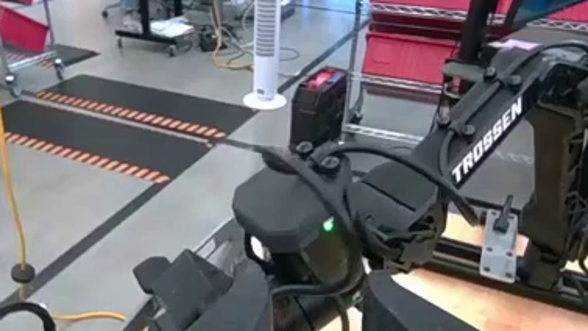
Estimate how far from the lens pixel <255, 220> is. 30.7 centimeters
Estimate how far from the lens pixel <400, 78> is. 255.7 centimeters
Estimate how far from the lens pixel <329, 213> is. 30.8 centimeters
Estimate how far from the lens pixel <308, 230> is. 30.2 centimeters
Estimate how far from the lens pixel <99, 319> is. 168.4 centimeters
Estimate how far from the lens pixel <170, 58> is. 403.9 centimeters
